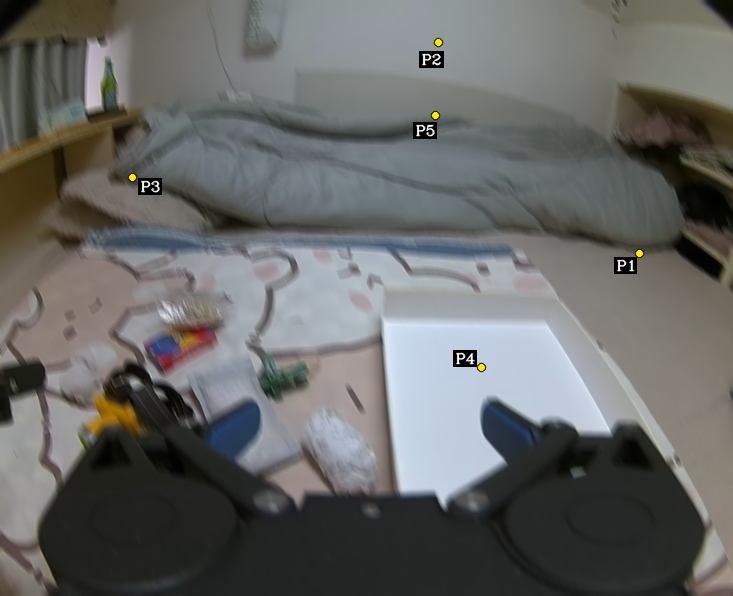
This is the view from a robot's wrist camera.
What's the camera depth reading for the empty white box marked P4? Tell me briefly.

40.5 centimeters or so.

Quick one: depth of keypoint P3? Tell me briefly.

Looks like 58.0 centimeters.

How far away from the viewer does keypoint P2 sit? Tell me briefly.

I'd say 93.8 centimeters.

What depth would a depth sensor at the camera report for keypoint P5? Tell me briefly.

About 100.5 centimeters.

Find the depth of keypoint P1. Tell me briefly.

The depth is 81.9 centimeters.

